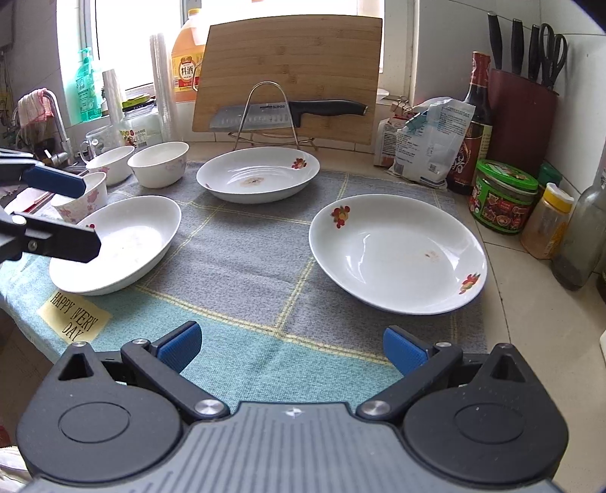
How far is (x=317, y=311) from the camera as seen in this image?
248mm

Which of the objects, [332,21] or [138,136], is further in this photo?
[138,136]

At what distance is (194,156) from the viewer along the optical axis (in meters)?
0.556

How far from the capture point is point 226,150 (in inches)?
22.32

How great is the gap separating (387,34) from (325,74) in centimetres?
22.7

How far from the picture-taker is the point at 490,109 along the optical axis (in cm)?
31.5

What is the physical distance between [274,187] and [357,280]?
215 millimetres

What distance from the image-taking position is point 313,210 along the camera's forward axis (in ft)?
1.203

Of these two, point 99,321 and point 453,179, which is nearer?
point 99,321

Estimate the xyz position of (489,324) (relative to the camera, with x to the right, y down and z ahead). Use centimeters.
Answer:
(19.0, 6.3, 22.1)

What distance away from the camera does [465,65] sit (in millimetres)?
352

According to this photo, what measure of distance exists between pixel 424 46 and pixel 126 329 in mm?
615

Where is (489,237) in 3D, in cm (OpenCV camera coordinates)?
(27.3, -2.9, 32.1)

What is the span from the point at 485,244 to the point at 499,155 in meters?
0.178

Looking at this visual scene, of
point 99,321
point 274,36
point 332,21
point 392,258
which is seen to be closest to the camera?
point 99,321

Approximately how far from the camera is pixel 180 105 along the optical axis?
22.88 inches

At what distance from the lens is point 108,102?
0.534 metres

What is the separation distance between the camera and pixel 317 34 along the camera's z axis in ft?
1.270

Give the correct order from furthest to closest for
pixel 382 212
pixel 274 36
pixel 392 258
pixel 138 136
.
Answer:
pixel 138 136 > pixel 274 36 > pixel 382 212 > pixel 392 258

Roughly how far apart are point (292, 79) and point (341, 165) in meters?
0.182

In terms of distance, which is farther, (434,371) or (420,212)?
(420,212)

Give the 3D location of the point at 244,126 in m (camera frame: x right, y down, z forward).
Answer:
(-0.090, -0.245, 0.479)

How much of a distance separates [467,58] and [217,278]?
554mm
